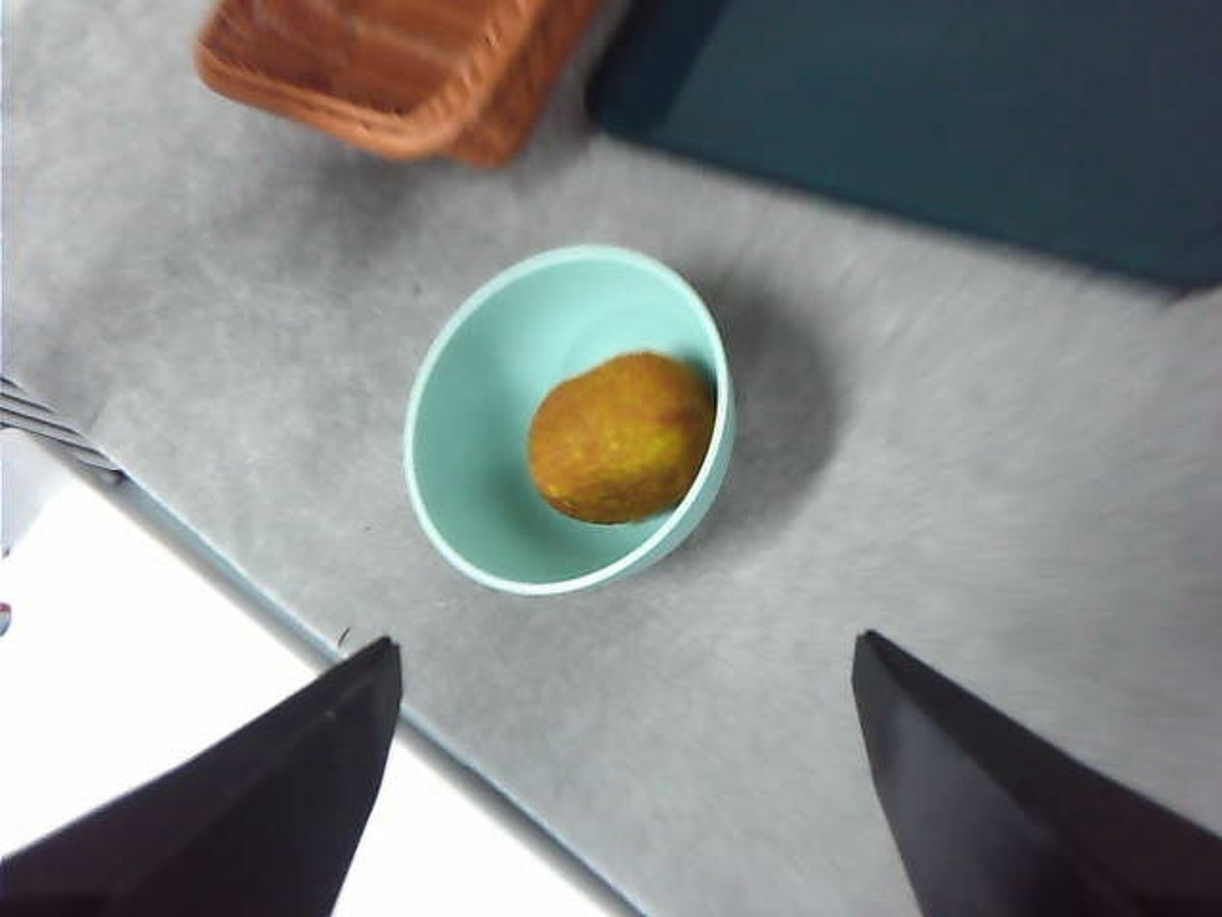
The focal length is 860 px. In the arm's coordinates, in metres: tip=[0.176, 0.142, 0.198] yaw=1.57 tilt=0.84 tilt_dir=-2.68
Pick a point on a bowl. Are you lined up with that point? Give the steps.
Bowl: at (474, 440)
Where the gripper would land if lowered straight down: (874, 730)
Offset right in the image: about -0.134 m
Offset up in the image: about 0.106 m
Image right, in the arm's axes = (cos(yaw), sin(yaw)) = (cos(1.57), sin(1.57)) = (0.001, 1.000)
Image up, in the arm's axes = (-sin(yaw), cos(yaw)) = (-1.000, 0.001)
Move = offset right * image right + offset up * image up = -0.134 * (0.001, 1.000) + 0.106 * (-1.000, 0.001) = (-0.106, -0.134) m
New position = tip + move = (0.176, 0.142) + (-0.106, -0.134) = (0.070, 0.008) m
Distance to move = sqrt((-0.106)^2 + (-0.134)^2) = 0.171 m
Lined up (within 0.02 m)? 0.171 >= 0.02, so no
